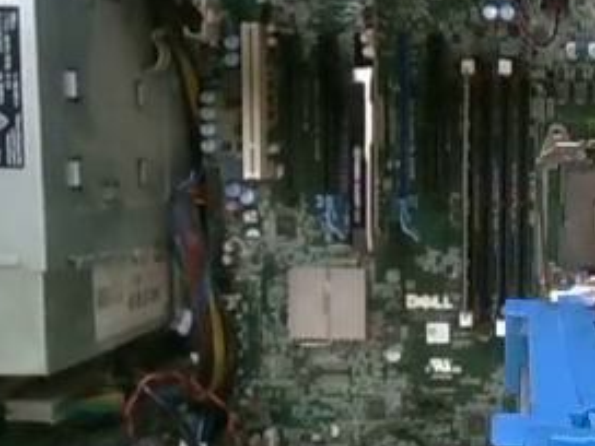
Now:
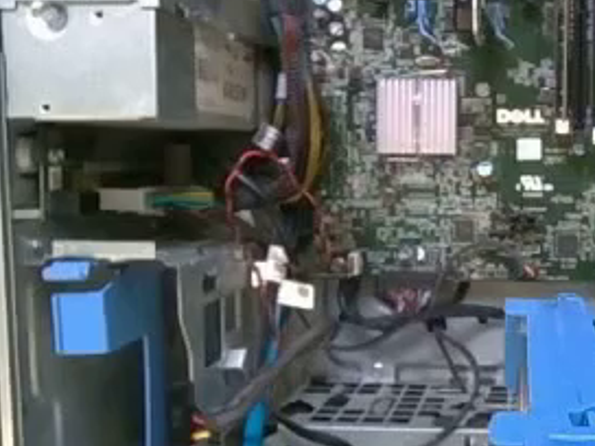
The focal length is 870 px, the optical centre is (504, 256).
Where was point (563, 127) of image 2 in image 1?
[466, 320]
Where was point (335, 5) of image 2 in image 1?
[248, 196]
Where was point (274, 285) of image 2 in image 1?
out of view
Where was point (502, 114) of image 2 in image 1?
[411, 300]
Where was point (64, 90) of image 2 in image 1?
out of view
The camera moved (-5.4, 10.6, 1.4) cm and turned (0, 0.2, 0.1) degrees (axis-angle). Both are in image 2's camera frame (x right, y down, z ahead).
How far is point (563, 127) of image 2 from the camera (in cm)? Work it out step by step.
Match in image 1: (466, 320)
Lens distortion: small
Corrected for the turn = (466, 320) rotated by (0, -0.2, -0.1) degrees = (463, 320)
Disparity in y = 320 - 127 = 193 px
Pixels from centre = 320 - 256 = 64 px
Depth = (focal length * move down - pixels from centre * move ahead) / disparity = (870 * 10.6 - 64 * 1.4) / 193 = (9222 - 89.6) / 193 = 9132.4 / 193 = 47.3 cm
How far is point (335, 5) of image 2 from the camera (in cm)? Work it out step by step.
Match in image 1: (248, 196)
Lens distortion: small
Corrected for the turn = (248, 196) rotated by (0, -0.2, -0.1) degrees = (245, 196)
Disparity in y = 196 - 5 = 191 px
Pixels from centre = 196 - 256 = -60 px
Depth = (focal length * move down - pixels from centre * move ahead) / disparity = (870 * 10.6 - (-60) * 1.4) / 191 = (9222 - (-84)) / 191 = 9306 / 191 = 48.7 cm
